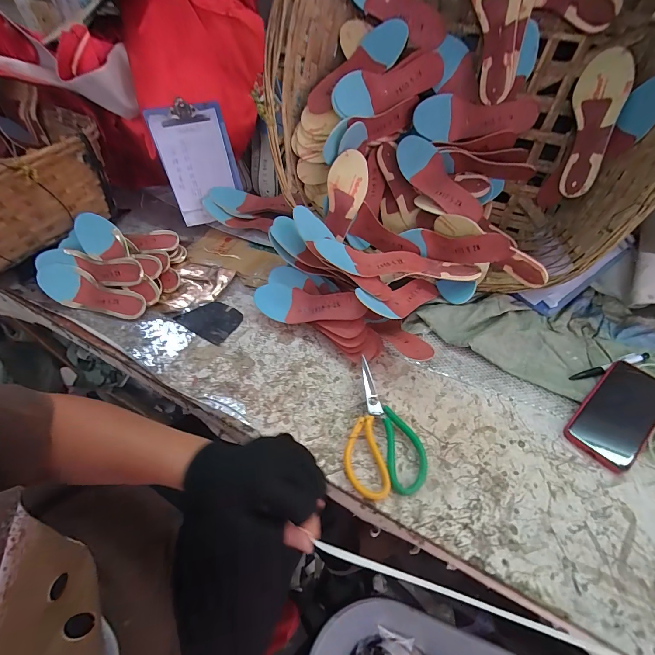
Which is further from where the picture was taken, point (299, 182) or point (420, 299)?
point (299, 182)

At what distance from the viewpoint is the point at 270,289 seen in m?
0.565

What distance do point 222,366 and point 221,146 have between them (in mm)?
527

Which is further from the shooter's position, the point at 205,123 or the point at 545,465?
the point at 205,123

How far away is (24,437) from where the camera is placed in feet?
0.977

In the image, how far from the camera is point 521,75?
505 mm

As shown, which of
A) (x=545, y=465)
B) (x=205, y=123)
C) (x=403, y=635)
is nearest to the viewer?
(x=545, y=465)

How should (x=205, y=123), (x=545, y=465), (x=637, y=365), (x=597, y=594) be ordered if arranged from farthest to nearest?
(x=205, y=123) → (x=637, y=365) → (x=545, y=465) → (x=597, y=594)

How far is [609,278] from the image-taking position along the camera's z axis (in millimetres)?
555

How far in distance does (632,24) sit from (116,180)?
1.149 metres

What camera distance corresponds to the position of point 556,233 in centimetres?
57.5

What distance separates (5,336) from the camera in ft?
3.606

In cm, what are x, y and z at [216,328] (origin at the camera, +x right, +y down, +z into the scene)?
(-19.7, 0.3, 57.1)

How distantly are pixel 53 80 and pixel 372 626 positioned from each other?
1.267m

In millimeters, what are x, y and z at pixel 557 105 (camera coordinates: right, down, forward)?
(379, -365, 521)

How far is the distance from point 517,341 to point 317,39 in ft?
1.997

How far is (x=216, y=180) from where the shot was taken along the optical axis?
759 mm

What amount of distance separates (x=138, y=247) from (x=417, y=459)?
0.691m

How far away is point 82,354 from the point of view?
1092mm

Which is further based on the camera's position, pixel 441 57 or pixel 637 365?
pixel 441 57

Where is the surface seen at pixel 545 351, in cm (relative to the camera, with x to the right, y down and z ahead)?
(35.0, 4.0, 49.5)

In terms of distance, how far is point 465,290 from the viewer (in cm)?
54.3

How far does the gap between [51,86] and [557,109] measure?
3.370 feet
